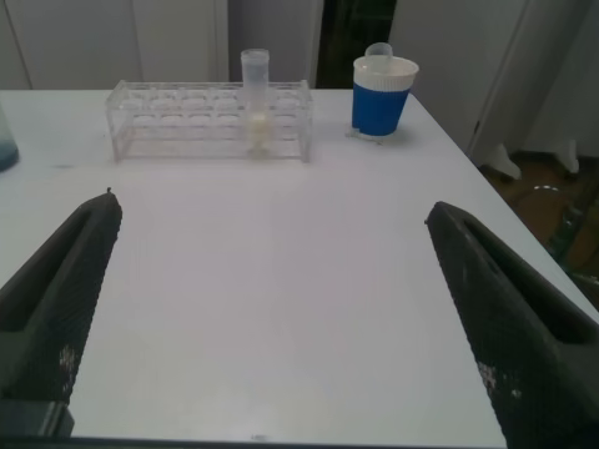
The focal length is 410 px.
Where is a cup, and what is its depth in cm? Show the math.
Location: (386, 72)
Endpoints: (359, 136), (391, 51)
Size in pixels = sqrt((391 - 359)**2 + (136 - 51)**2) = 91 px
Physical size ~ 10.9 cm
Depth = focal length * physical size / size in pixels = 410 * 10.9 / 91 = 49.1 cm
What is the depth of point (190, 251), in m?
0.369
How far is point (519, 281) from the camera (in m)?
0.089
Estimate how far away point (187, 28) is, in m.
1.109
